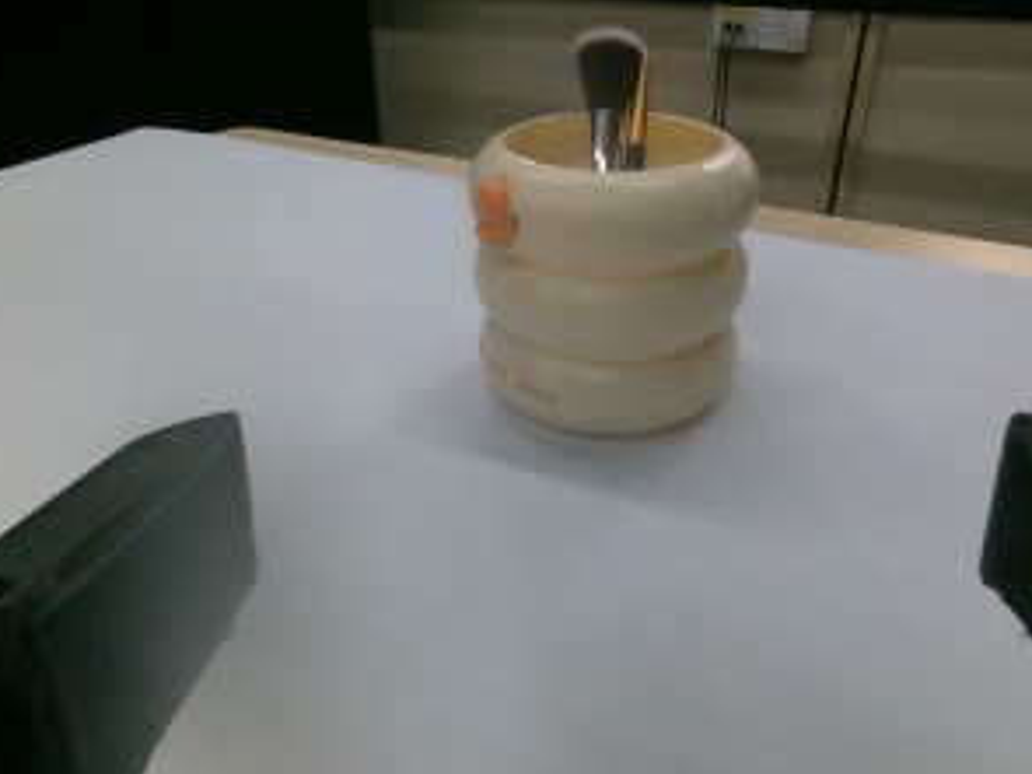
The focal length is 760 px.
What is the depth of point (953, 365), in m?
0.321
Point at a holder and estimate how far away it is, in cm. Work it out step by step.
Position in the image: (613, 295)
Endpoints: (477, 273), (746, 273)
Apparent span = 746 − 477 = 269 px
Real span ≈ 9.5 cm
Distance from the camera = focal length × real span ÷ apparent span = 760 × 9.5 ÷ 269 = 26.8 cm
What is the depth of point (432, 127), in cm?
178.9
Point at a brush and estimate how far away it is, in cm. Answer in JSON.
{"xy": [610, 89], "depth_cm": 28.5}
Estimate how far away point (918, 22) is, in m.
1.273
